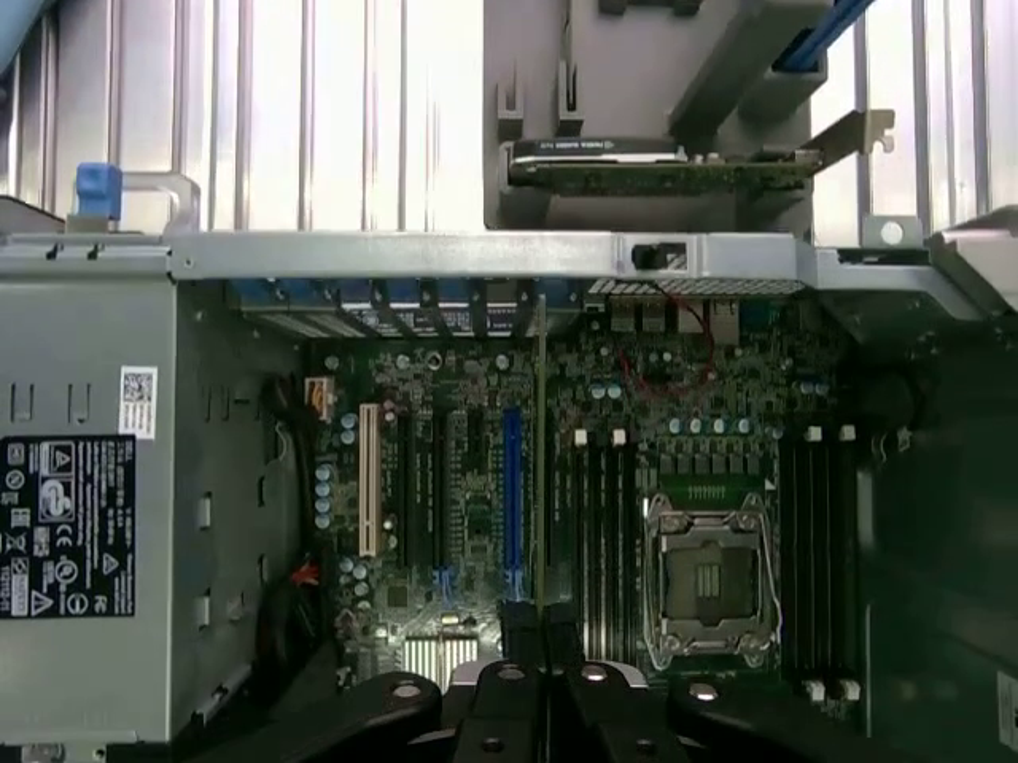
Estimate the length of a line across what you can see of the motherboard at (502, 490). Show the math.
Physical span ≈ 27.5 cm
Edge pixels: (315, 496), (781, 483)
Span in pixels = √((781 − 315)² + (496 − 483)²) = 466 px
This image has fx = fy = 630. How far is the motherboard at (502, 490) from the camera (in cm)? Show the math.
Depth = focal length × physical span / span in pixels = 630 × 27.5 / 466 = 37.2 cm
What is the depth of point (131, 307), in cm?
22.3
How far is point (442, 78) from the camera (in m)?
0.40
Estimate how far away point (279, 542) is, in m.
0.33
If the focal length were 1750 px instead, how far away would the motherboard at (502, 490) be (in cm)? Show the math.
Depth = focal length × physical span / span in pixels = 1750 × 27.5 / 466 = 103.3 cm
